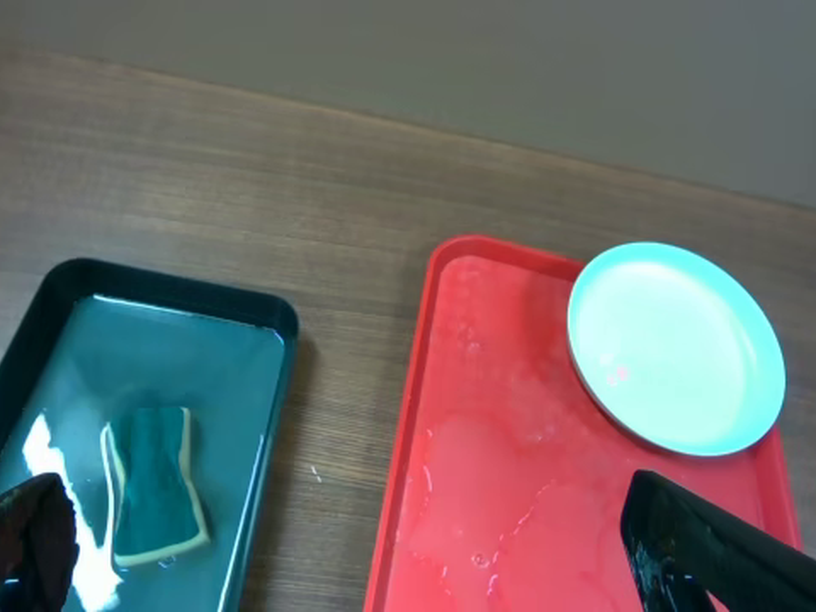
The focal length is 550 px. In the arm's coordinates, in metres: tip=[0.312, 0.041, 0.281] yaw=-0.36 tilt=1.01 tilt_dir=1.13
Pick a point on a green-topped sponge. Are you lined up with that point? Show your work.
Green-topped sponge: at (162, 529)
Going straight down, the gripper lands at: (289, 600)
Error right in the image ≈ -0.079 m
Error up in the image ≈ 0.036 m
Image right, in the arm's axes = (cos(yaw), sin(yaw)) = (cos(-0.36), sin(-0.36)) = (0.936, -0.352)
Image up, in the arm's axes = (-sin(yaw), cos(yaw)) = (0.352, 0.936)
Move = error right × image right + error up × image up = -0.079 × (0.936, -0.352) + 0.036 × (0.352, 0.936) = (-0.061, 0.062) m
Target = tip + move = (0.312, 0.041) + (-0.061, 0.062) = (0.251, 0.103) m
Length of the move = √((-0.061)² + 0.062²) = 0.087 m
Lined up (within 0.02 m)? 0.087 ≥ 0.02, so no
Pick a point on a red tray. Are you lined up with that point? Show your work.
Red tray: at (515, 461)
Going straight down, the gripper lands at: (289, 600)
Error right in the image ≈ 0.160 m
Error up in the image ≈ 0.093 m
Image right, in the arm's axes = (cos(yaw), sin(yaw)) = (cos(-0.36), sin(-0.36)) = (0.936, -0.352)
Image up, in the arm's axes = (-sin(yaw), cos(yaw)) = (0.352, 0.936)
Move = error right × image right + error up × image up = 0.160 × (0.936, -0.352) + 0.093 × (0.352, 0.936) = (0.182, 0.031) m
Target = tip + move = (0.312, 0.041) + (0.182, 0.031) = (0.494, 0.072) m
Length of the move = √(0.182² + 0.031²) = 0.185 m
Lined up (within 0.02 m)? 0.185 ≥ 0.02, so no
